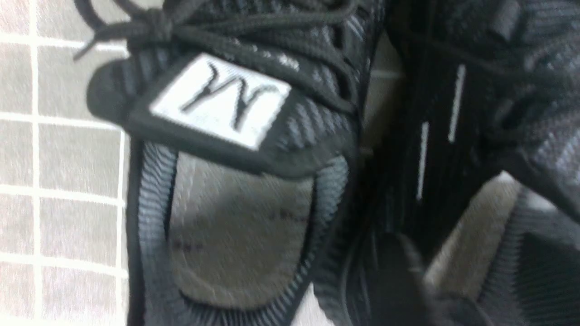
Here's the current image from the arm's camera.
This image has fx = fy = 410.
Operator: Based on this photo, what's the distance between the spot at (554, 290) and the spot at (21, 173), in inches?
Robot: 9.6
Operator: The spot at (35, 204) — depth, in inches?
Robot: 8.8
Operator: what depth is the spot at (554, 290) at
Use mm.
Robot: 88
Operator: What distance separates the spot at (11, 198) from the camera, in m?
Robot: 0.223
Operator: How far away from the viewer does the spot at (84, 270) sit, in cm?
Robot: 22.9
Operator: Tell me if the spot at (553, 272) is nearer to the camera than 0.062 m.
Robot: no
